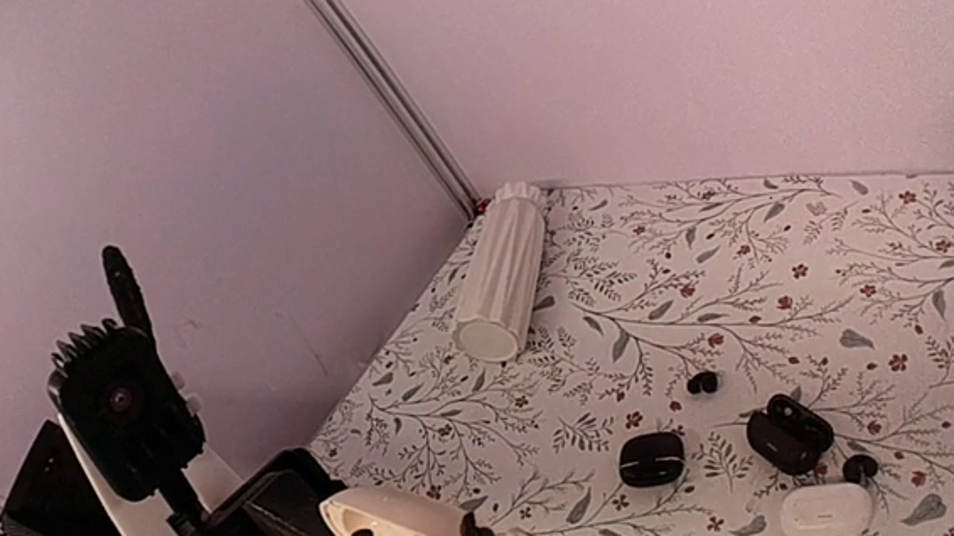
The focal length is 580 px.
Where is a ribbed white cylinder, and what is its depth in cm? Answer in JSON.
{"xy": [494, 302], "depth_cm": 58.9}
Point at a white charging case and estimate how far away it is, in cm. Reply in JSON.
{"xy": [828, 513], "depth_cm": 28.3}
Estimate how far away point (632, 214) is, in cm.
67.0
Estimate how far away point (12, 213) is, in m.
0.543
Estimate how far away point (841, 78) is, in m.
0.426
